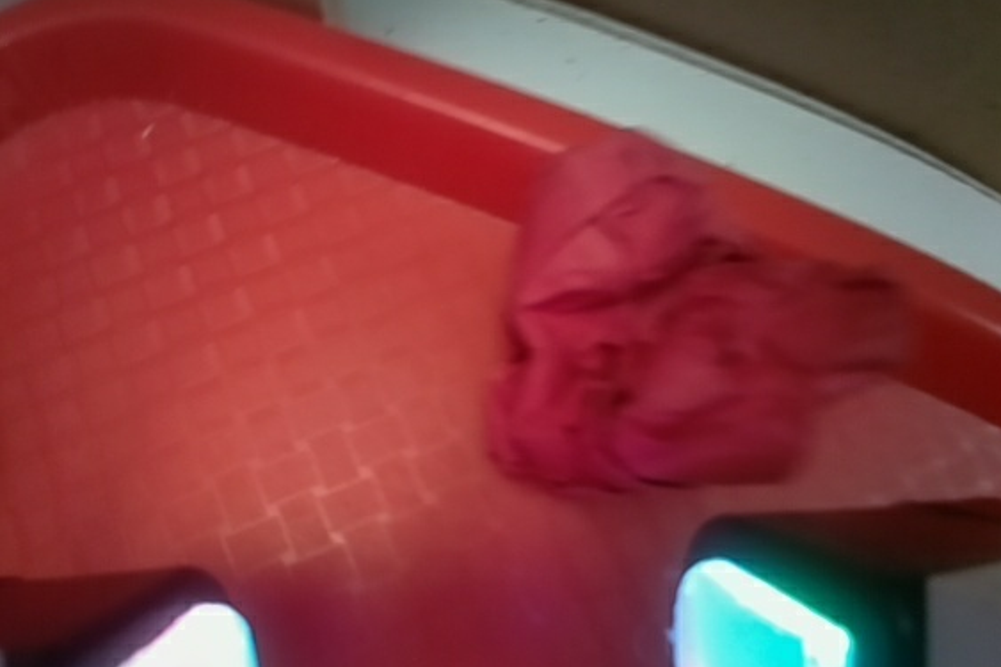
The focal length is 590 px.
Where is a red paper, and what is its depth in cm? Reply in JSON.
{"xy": [678, 353], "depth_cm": 7.1}
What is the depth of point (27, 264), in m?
0.10
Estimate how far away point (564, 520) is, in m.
0.10
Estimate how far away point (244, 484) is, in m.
0.10
